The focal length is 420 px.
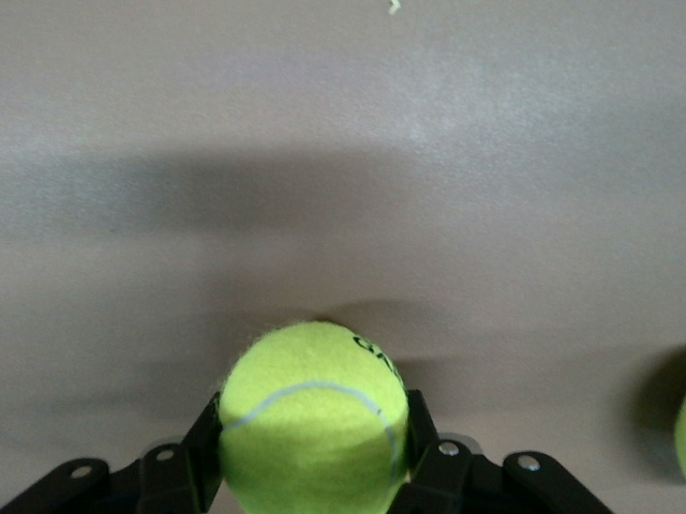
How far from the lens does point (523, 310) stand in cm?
16.1

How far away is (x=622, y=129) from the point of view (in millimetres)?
145

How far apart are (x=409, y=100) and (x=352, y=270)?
0.065 metres

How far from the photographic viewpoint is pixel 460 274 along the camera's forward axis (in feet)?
0.519

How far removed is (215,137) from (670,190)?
16.6cm

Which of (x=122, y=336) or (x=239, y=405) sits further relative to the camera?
(x=122, y=336)

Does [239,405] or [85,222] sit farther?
[85,222]

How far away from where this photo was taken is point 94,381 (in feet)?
0.559

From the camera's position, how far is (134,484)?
0.337 feet

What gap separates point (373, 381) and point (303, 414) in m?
0.022

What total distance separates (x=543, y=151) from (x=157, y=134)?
139 millimetres

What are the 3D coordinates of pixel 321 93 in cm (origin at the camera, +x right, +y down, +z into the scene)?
(-0.9, -5.7, 14.4)

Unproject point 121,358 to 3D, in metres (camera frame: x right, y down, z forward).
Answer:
(-0.091, 0.041, 0.168)

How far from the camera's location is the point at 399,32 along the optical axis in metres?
0.139

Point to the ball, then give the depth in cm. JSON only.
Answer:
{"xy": [312, 412], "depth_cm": 11.3}

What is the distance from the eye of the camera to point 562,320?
6.37 inches

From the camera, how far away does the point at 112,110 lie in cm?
14.6

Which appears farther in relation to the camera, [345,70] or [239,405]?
[345,70]
